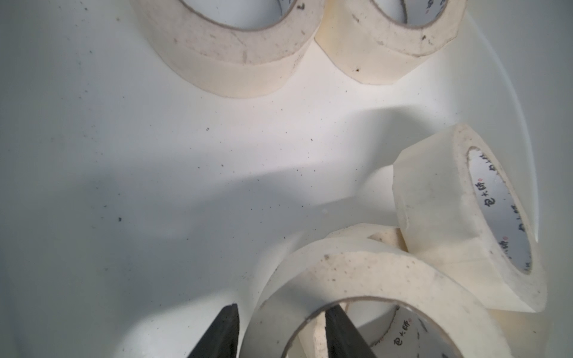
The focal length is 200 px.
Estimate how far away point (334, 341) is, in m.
0.070
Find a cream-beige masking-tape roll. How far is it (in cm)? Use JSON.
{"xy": [462, 218], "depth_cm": 10.1}
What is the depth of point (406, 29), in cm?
13.2
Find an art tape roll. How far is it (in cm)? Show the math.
Pixel: (377, 47)
Opposite edges: (317, 42), (448, 42)
Size in the image = 448 − 317 = 131 px
Real size ≈ 9.2 cm
Depth = focal length × real size / size in the image = 200 × 9.2 / 131 = 14.0 cm
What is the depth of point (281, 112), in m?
0.143
